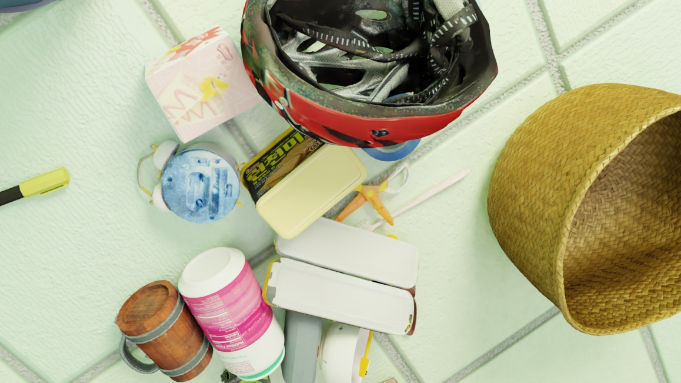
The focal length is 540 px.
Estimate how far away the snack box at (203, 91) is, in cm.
56.9
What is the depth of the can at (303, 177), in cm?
63.3
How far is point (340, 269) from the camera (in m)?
0.68
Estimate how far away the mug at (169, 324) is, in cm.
68.4
